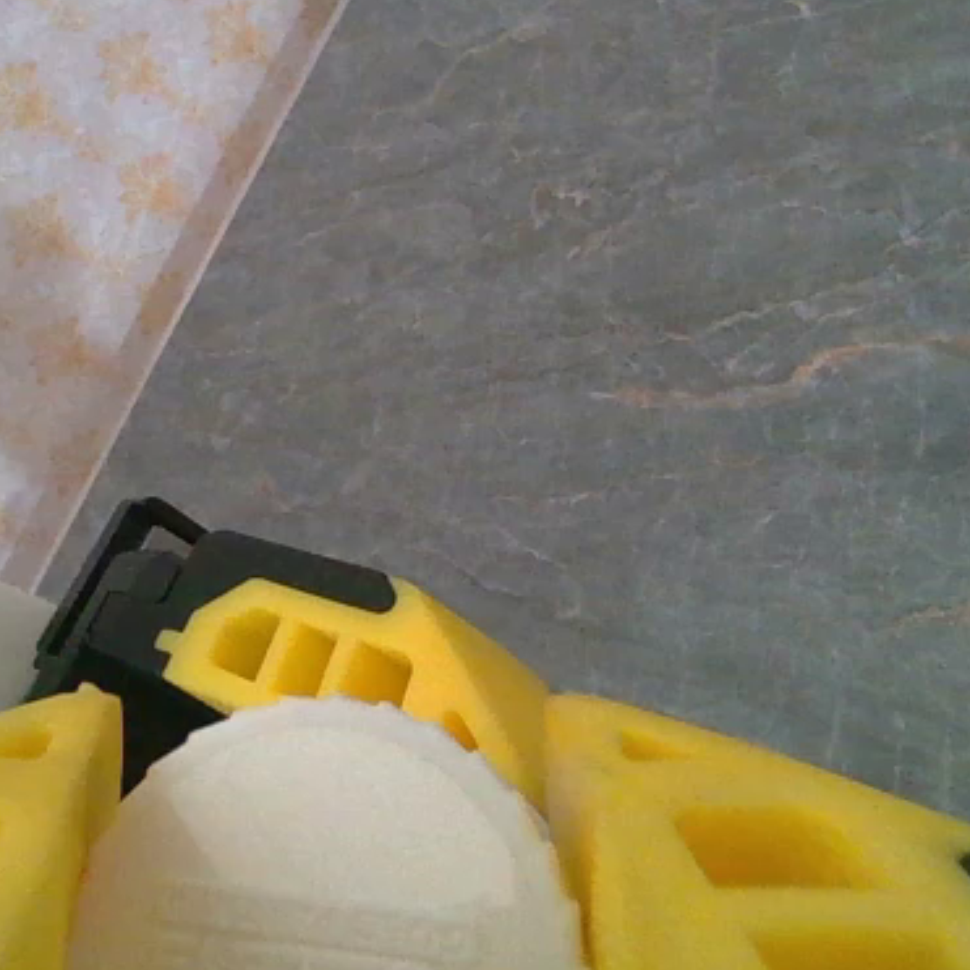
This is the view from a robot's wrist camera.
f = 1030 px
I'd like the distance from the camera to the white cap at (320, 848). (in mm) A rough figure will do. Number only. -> 76
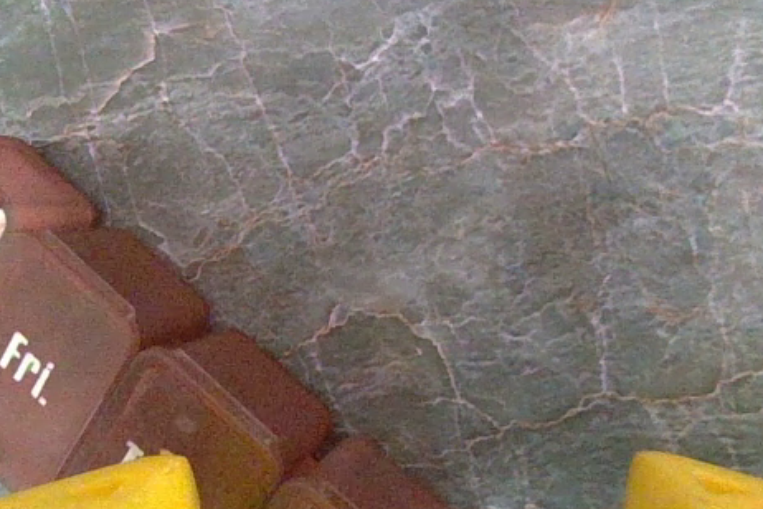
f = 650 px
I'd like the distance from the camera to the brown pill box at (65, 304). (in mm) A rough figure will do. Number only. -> 98
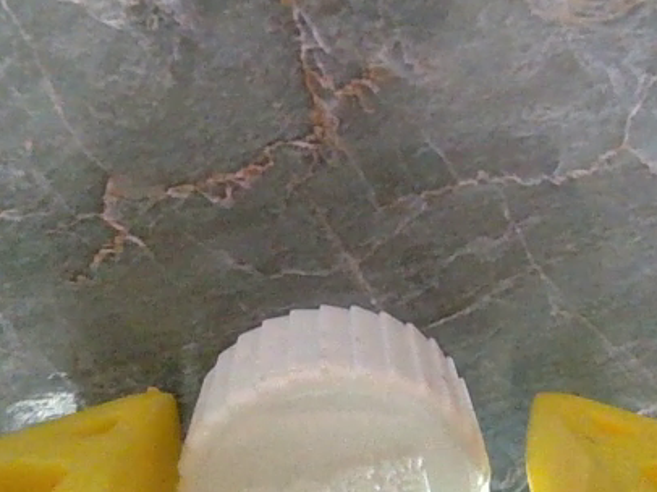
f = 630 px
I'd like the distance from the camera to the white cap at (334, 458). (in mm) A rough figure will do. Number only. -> 79
